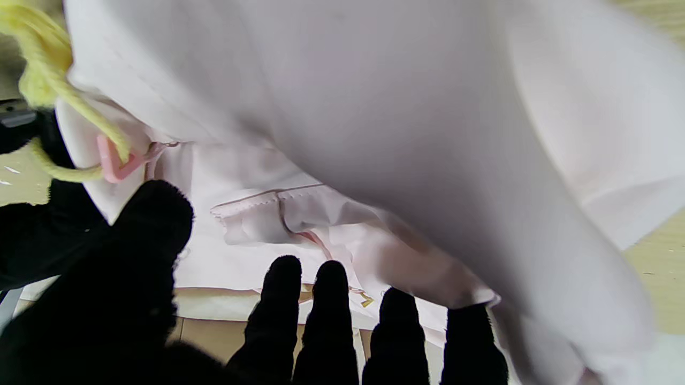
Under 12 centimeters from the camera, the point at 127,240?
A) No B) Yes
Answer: B)
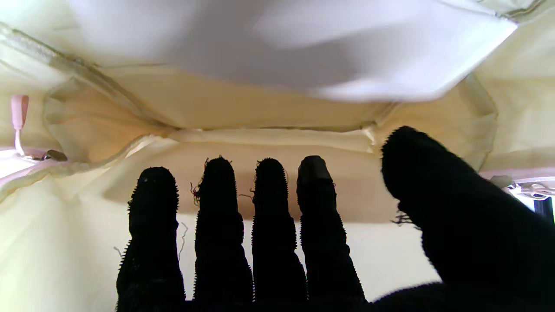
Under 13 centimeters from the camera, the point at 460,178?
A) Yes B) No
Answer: A)
